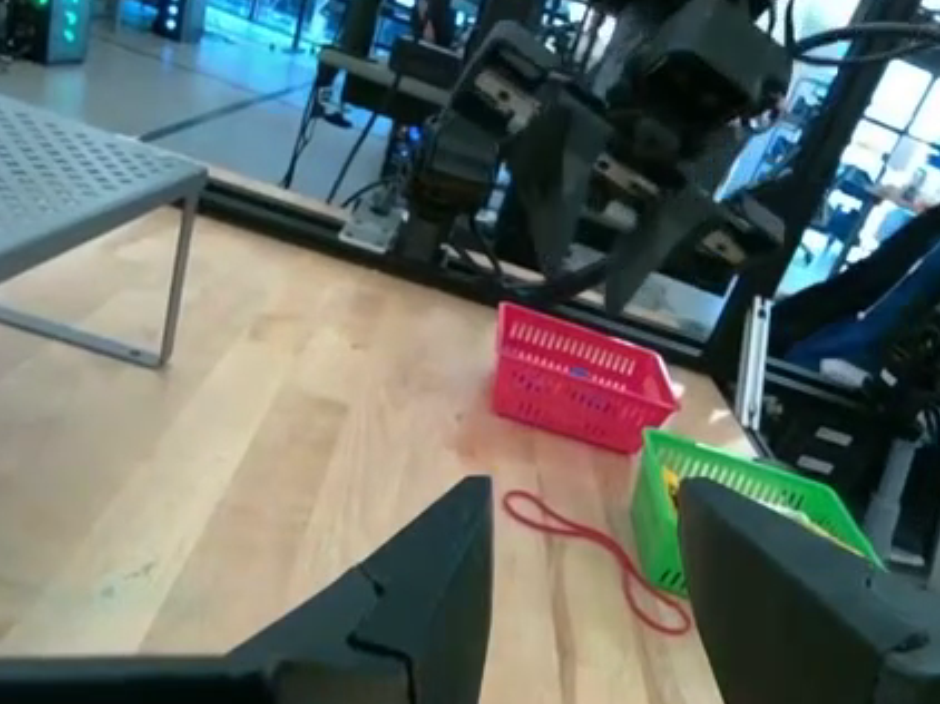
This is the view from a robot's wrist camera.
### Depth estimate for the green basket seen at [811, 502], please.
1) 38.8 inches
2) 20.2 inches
2) 20.2 inches

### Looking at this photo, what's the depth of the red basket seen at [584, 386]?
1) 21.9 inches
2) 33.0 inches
1) 21.9 inches

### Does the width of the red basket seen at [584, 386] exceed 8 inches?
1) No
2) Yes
1) No

